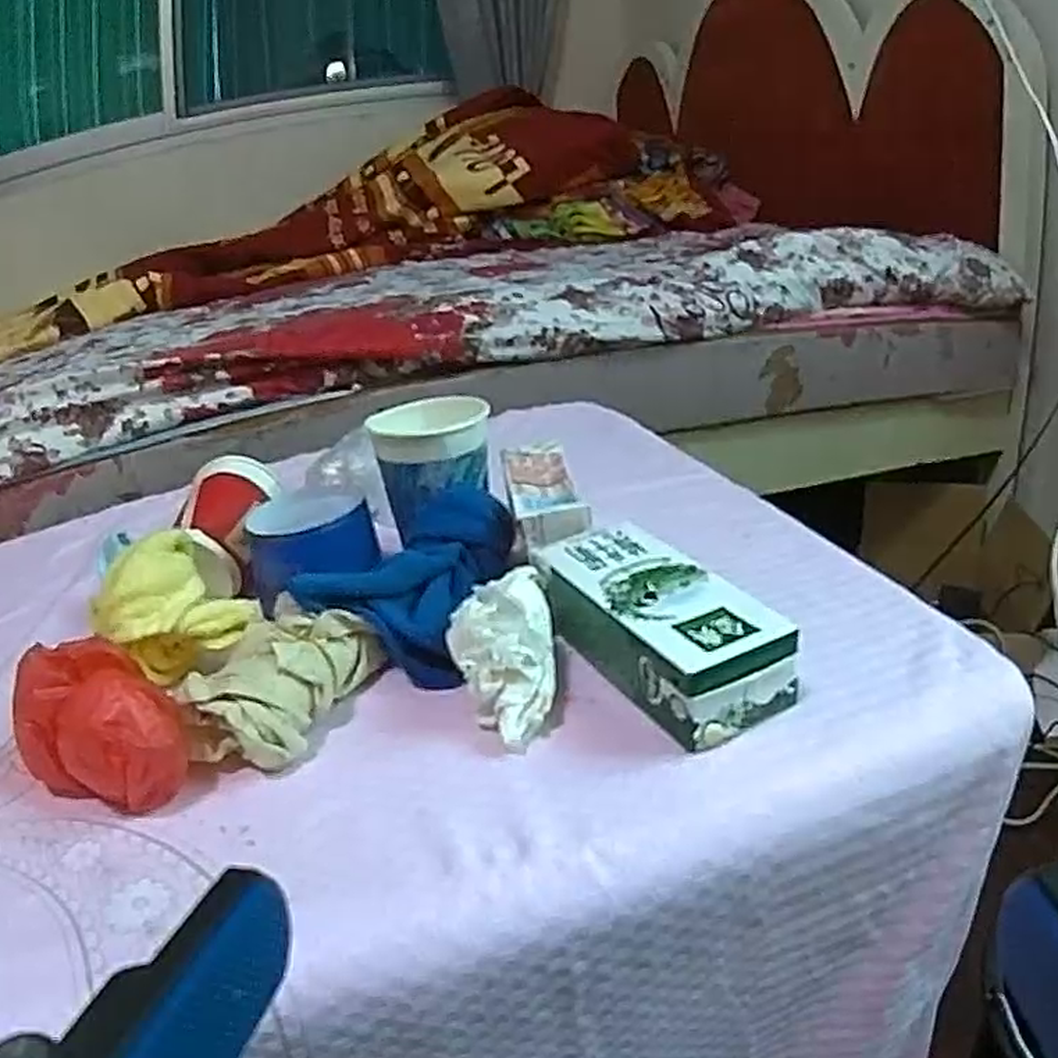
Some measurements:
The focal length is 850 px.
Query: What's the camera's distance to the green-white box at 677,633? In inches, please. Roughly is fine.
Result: 13 inches
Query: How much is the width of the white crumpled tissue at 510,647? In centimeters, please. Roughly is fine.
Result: 4 centimeters
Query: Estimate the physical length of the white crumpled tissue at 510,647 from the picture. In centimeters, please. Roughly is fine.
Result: 7 centimeters
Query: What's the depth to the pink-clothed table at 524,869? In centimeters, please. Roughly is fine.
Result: 28 centimeters
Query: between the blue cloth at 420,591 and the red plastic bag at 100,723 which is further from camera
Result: the blue cloth
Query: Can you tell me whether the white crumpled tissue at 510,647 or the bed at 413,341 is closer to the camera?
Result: the white crumpled tissue
